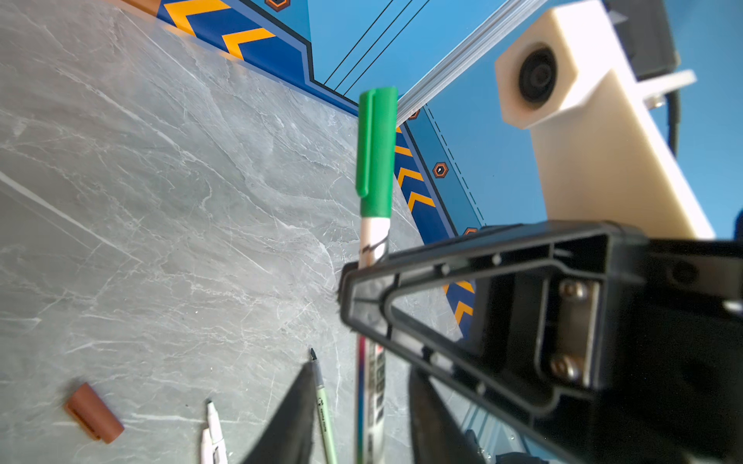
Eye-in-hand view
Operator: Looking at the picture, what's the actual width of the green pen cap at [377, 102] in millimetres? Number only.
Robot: 12
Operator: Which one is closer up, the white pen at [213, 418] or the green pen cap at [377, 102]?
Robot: green pen cap
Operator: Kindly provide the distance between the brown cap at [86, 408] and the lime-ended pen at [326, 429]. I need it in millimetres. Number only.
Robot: 215
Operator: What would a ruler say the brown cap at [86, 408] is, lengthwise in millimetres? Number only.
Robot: 40
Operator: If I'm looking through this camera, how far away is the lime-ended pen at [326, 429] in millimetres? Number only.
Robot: 298
